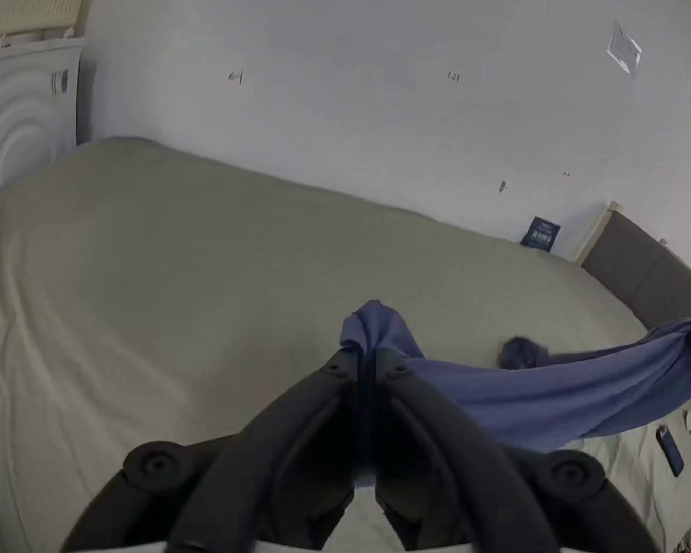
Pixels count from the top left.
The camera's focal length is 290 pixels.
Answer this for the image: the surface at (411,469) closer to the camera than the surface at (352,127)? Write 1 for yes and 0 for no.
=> 1
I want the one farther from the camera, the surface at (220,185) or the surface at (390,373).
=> the surface at (220,185)
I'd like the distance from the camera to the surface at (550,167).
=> approximately 86.7 centimetres
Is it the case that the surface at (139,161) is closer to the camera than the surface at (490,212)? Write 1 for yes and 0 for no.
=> 1
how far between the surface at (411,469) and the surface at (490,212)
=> approximately 109.7 centimetres
